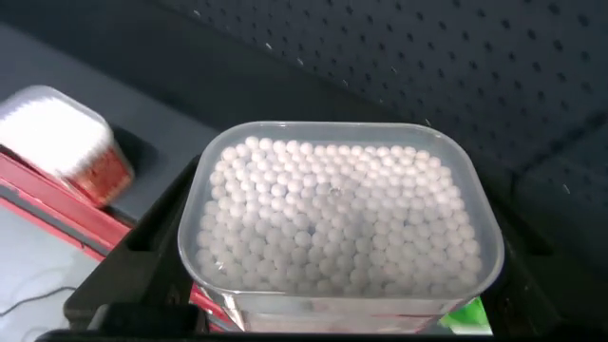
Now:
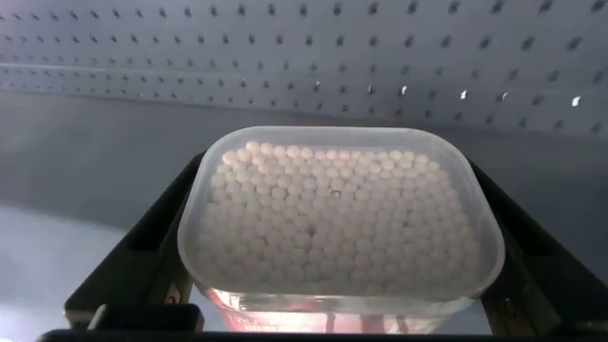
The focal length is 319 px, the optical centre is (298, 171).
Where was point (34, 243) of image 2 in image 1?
[46, 72]
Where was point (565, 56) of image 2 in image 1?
[416, 70]
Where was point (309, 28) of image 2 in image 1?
out of view
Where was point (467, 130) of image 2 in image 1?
[364, 101]
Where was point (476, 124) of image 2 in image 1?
[369, 99]
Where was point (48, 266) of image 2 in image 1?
[56, 90]
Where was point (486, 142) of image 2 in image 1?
[371, 112]
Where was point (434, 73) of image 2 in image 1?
[352, 56]
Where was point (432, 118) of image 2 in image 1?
[346, 86]
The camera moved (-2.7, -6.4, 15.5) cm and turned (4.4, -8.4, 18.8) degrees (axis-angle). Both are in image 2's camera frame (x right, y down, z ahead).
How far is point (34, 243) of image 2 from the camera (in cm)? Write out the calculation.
In image 1: (46, 72)
Lens distortion: small
Corrected for the turn = (46, 72) rotated by (-4.4, 8.4, -18.8) degrees = (104, 176)
Shift in x = 104 − 34 = 70 px
Pixels from centre = 104 − 298 = -194 px
Depth = (focal length × move right − pixels from centre × move ahead) ÷ shift = (319 × (-2.7) − (-194) × 15.5) ÷ 70 = (-861.3 − (-3007)) ÷ 70 = 2145.7 ÷ 70 = 30.7 cm
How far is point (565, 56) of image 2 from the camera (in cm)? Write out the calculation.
In image 1: (416, 70)
Lens distortion: small
Corrected for the turn = (416, 70) rotated by (-4.4, 8.4, -18.8) degrees = (430, 50)
Shift in x = 430 − 565 = -135 px
Pixels from centre = 430 − 298 = 132 px
Depth = (focal length × move right − pixels from centre × move ahead) ÷ shift = (319 × (-2.7) − 132 × 15.5) ÷ (-135) = (-861.3 − 2046) ÷ (-135) = -2907.3 ÷ (-135) = 21.5 cm
